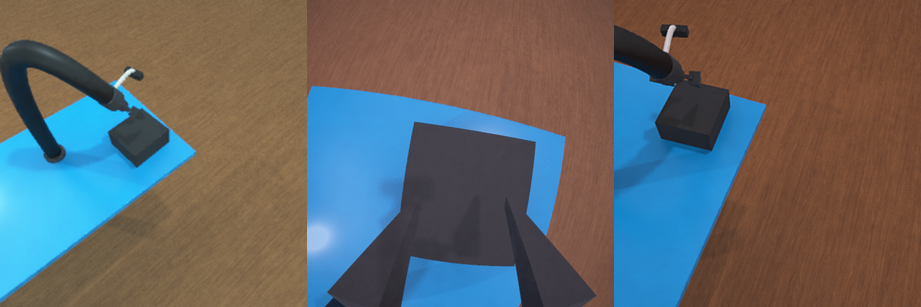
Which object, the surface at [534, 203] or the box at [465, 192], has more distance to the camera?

the surface at [534, 203]

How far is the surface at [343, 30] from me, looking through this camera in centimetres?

about 117.0 centimeters

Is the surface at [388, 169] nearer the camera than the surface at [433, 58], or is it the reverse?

the surface at [388, 169]

